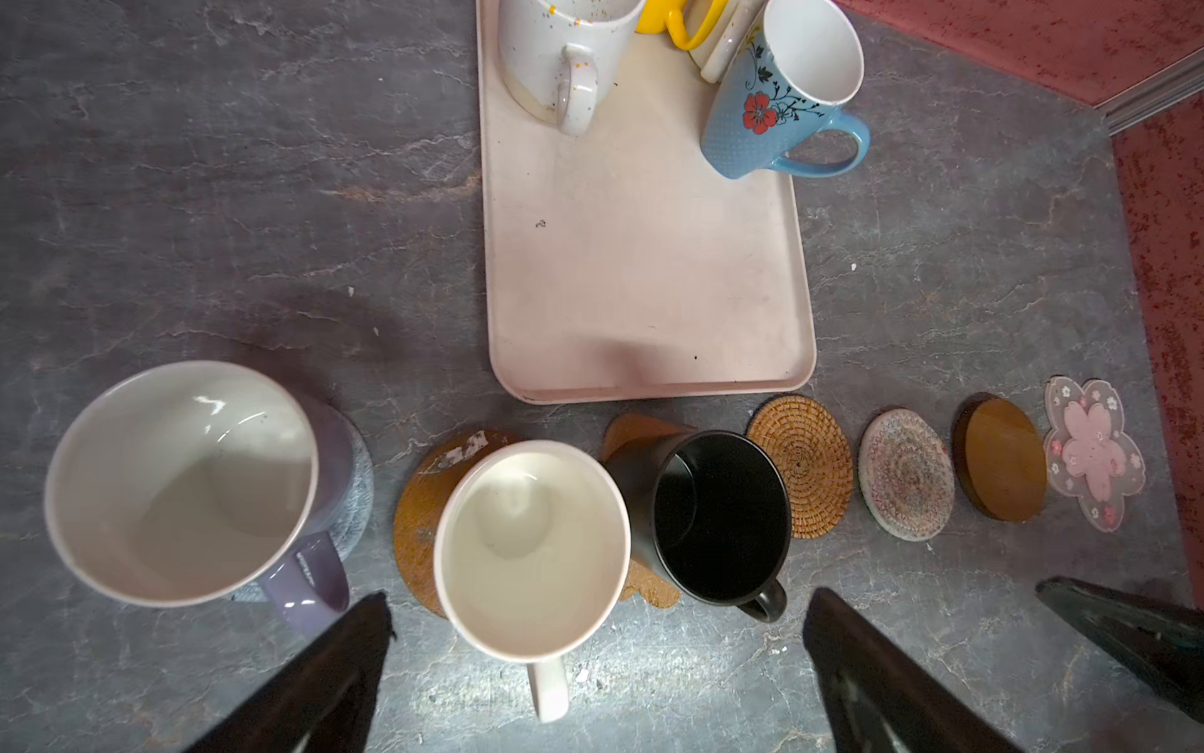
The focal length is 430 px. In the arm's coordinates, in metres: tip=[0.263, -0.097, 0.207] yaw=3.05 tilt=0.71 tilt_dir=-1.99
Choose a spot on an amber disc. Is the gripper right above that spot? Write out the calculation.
Amber disc: pixel (416, 515)
Spot straight below the gripper: (514, 520)
Offset right in the image ≈ -0.058 m
Offset up in the image ≈ 0.004 m
Image right, in the arm's axes = (cos(yaw), sin(yaw)) = (cos(3.05), sin(3.05)) = (-0.996, 0.091)
Image up, in the arm's axes = (-sin(yaw), cos(yaw)) = (-0.091, -0.996)
Move = offset right * image right + offset up * image up = -0.058 * (-0.996, 0.091) + 0.004 * (-0.091, -0.996) = (0.057, -0.009) m
New position = tip + move = (0.263, -0.097) + (0.057, -0.009) = (0.320, -0.106) m
Length of the move = sqrt(0.057^2 + (-0.009)^2) = 0.058 m
Lined up (within 0.02 m)? 0.058 >= 0.02, so no
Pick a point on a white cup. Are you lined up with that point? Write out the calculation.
White cup: pixel (530, 548)
Spot straight below the gripper: (514, 520)
Offset right in the image ≈ 0.011 m
Offset up in the image ≈ -0.016 m
Image right, in the arm's axes = (cos(yaw), sin(yaw)) = (cos(3.05), sin(3.05)) = (-0.996, 0.091)
Image up, in the arm's axes = (-sin(yaw), cos(yaw)) = (-0.091, -0.996)
Move = offset right * image right + offset up * image up = 0.011 * (-0.996, 0.091) + (-0.016) * (-0.091, -0.996) = (-0.009, 0.017) m
New position = tip + move = (0.263, -0.097) + (-0.009, 0.017) = (0.254, -0.080) m
Length of the move = sqrt((-0.009)^2 + 0.017^2) = 0.019 m
Lined up (within 0.02 m)? 0.019 < 0.02, so yes
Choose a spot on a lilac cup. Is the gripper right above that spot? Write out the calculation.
Lilac cup: pixel (183, 482)
Spot straight below the gripper: (514, 520)
Offset right in the image ≈ -0.165 m
Offset up in the image ≈ 0.024 m
Image right, in the arm's axes = (cos(yaw), sin(yaw)) = (cos(3.05), sin(3.05)) = (-0.996, 0.091)
Image up, in the arm's axes = (-sin(yaw), cos(yaw)) = (-0.091, -0.996)
Move = offset right * image right + offset up * image up = -0.165 * (-0.996, 0.091) + 0.024 * (-0.091, -0.996) = (0.162, -0.039) m
New position = tip + move = (0.263, -0.097) + (0.162, -0.039) = (0.425, -0.136) m
Length of the move = sqrt(0.162^2 + (-0.039)^2) = 0.167 m
Lined up (within 0.02 m)? 0.167 >= 0.02, so no
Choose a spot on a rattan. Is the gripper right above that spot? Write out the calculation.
Rattan: pixel (802, 466)
Spot straight below the gripper: (514, 520)
Offset right in the image ≈ 0.233 m
Offset up in the image ≈ 0.029 m
Image right, in the arm's axes = (cos(yaw), sin(yaw)) = (cos(3.05), sin(3.05)) = (-0.996, 0.091)
Image up, in the arm's axes = (-sin(yaw), cos(yaw)) = (-0.091, -0.996)
Move = offset right * image right + offset up * image up = 0.233 * (-0.996, 0.091) + 0.029 * (-0.091, -0.996) = (-0.235, -0.008) m
New position = tip + move = (0.263, -0.097) + (-0.235, -0.008) = (0.028, -0.105) m
Length of the move = sqrt((-0.235)^2 + (-0.008)^2) = 0.235 m
Lined up (within 0.02 m)? 0.235 >= 0.02, so no
